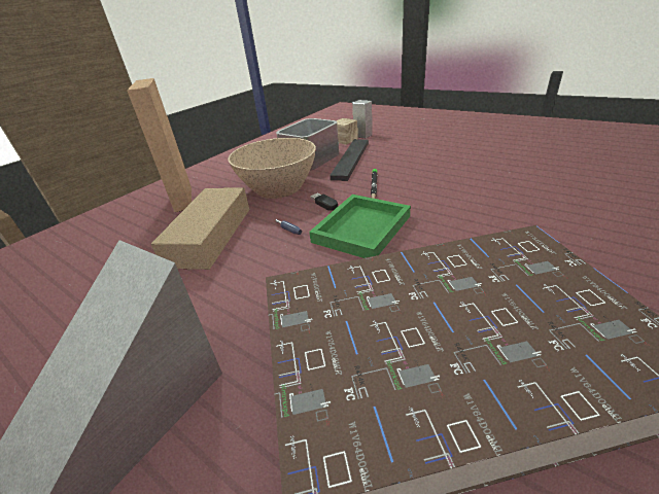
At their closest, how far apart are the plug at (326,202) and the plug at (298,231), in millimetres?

53

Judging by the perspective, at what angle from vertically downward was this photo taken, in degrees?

55

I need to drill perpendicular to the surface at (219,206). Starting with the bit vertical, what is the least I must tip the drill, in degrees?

0

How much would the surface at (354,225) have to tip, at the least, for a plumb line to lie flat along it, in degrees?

90

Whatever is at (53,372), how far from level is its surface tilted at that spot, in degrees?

34

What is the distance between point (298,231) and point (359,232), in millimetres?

69

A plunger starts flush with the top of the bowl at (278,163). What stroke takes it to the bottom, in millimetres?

50

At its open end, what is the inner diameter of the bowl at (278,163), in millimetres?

114

